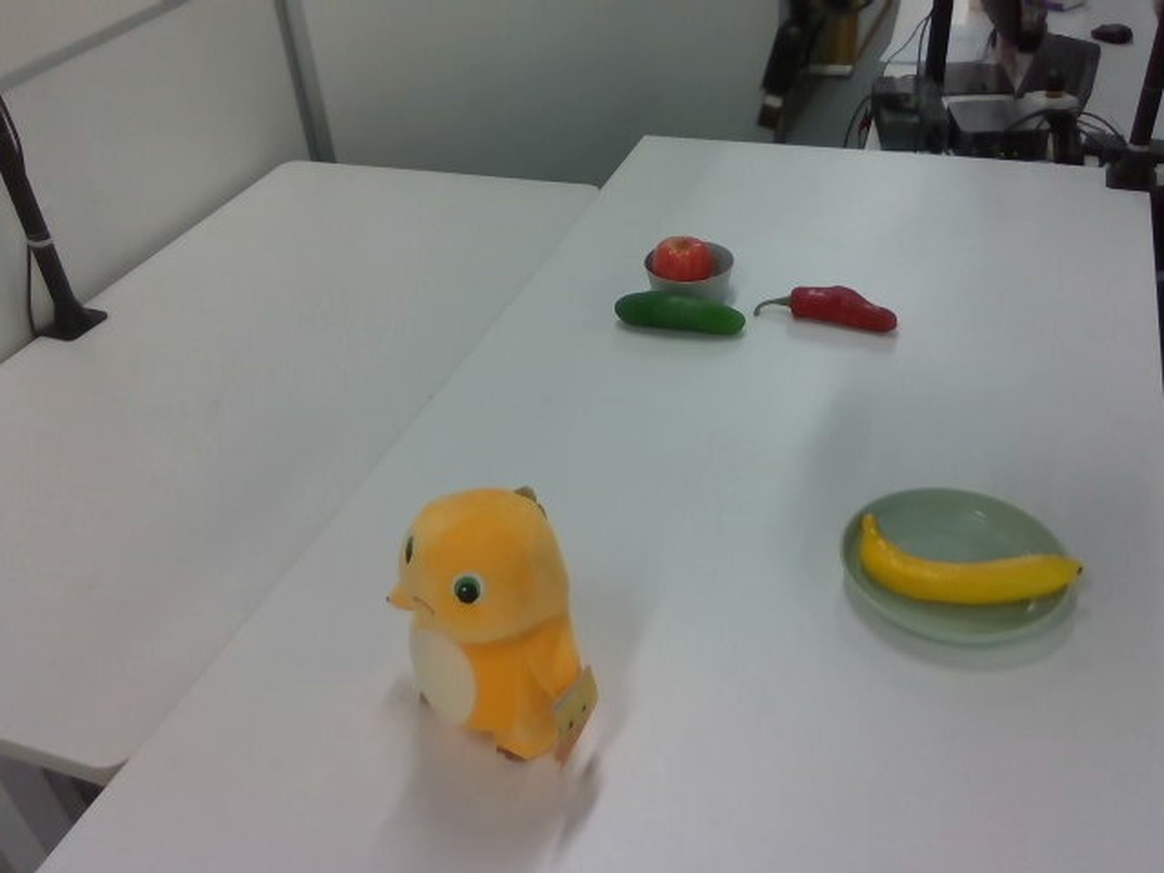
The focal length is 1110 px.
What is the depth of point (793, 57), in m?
1.031
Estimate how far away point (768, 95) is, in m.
1.075
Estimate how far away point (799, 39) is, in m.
1.022
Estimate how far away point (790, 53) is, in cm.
103.3
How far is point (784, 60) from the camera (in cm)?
103.5
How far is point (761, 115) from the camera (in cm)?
109.8
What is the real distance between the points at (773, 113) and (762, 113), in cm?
1.1
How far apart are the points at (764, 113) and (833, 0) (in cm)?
11.9
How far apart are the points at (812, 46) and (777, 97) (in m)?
0.056
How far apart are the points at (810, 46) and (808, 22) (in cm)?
2.7
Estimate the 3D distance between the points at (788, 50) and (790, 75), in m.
0.023
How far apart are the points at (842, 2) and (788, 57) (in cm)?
7.1
